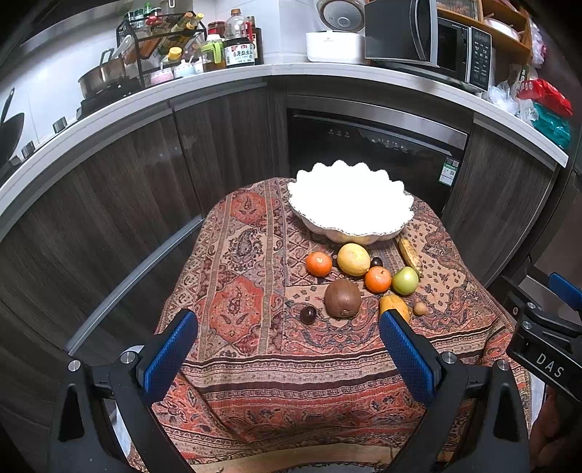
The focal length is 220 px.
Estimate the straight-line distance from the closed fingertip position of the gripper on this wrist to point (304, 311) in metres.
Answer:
0.21

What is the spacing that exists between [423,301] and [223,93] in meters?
0.69

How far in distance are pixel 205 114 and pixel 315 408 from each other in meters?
0.66

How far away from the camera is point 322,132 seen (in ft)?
2.21

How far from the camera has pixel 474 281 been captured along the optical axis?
382 mm

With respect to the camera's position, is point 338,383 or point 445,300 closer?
point 338,383

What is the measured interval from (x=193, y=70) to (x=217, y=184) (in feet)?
1.60

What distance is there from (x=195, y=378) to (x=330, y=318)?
0.23 metres

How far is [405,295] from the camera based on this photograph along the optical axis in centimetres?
35.6

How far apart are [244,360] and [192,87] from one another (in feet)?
1.89

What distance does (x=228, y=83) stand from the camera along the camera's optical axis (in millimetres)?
487

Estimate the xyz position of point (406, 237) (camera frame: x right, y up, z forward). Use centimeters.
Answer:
(26.7, 2.3, 45.6)

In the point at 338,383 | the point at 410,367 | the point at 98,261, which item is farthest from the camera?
the point at 98,261

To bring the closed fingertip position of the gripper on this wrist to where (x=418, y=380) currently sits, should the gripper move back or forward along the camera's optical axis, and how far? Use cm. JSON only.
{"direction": "back", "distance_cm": 6.6}

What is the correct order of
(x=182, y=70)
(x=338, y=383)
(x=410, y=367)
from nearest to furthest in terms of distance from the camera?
1. (x=410, y=367)
2. (x=338, y=383)
3. (x=182, y=70)

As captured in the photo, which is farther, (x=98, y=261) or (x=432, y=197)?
(x=432, y=197)

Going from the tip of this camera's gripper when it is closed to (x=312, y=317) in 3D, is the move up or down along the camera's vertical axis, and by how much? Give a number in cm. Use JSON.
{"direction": "down", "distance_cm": 7.2}

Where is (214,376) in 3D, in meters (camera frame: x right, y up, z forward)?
(-0.106, -0.184, 0.270)

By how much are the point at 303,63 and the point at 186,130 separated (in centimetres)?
40.1

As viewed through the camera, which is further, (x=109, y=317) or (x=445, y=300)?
(x=109, y=317)

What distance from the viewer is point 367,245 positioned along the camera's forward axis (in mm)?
449

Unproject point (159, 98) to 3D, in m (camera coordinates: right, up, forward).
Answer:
(-0.277, 0.322, 0.343)

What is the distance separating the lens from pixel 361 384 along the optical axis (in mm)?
258

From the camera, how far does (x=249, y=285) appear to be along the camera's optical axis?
389 mm

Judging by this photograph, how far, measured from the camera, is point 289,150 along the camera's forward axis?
79.7 centimetres

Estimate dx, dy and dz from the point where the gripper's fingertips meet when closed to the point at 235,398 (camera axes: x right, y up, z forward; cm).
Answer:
(-7.2, -17.2, 12.1)

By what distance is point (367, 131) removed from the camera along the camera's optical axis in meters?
0.58
